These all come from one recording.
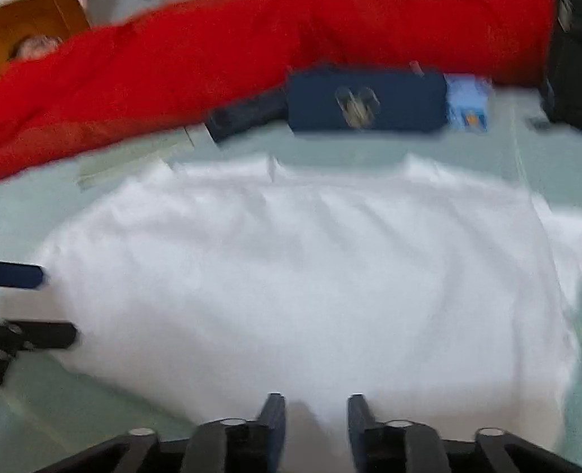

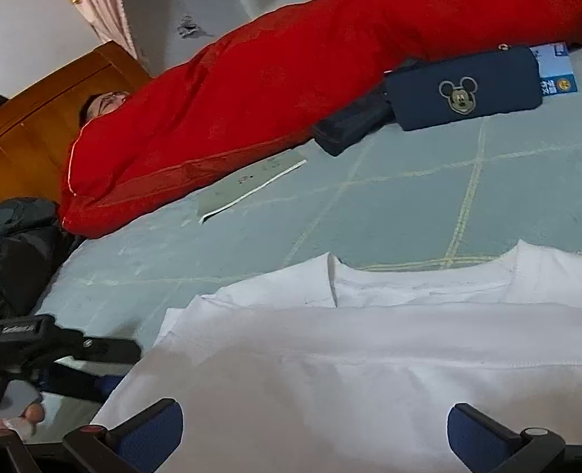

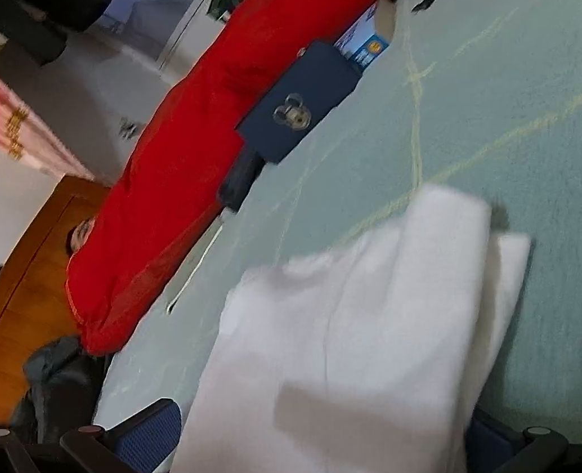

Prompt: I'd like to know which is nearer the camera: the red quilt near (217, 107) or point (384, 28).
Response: point (384, 28)

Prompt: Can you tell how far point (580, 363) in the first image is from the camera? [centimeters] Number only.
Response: 16.5

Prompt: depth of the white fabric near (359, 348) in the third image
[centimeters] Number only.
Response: 14.3

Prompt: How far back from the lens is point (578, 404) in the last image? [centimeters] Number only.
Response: 9.4

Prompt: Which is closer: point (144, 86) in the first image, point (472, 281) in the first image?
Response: point (472, 281) in the first image

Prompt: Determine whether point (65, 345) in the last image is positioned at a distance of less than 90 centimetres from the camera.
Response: Nope.

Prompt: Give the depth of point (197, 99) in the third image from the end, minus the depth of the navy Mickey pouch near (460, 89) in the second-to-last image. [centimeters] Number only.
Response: 18.8

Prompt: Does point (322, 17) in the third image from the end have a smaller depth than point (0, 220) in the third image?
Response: Yep.

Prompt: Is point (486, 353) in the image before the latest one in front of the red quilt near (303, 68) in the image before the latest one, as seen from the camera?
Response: Yep.

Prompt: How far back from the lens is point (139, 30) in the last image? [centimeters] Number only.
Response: 247.6

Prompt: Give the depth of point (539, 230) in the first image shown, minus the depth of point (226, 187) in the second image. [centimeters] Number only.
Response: -48.2

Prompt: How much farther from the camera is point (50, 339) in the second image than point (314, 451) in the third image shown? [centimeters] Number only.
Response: 12.0

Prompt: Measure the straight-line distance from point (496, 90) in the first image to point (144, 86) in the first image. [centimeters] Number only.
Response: 57.9

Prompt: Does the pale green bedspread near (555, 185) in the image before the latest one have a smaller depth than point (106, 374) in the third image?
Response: Yep.

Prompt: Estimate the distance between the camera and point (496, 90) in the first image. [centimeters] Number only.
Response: 56.9

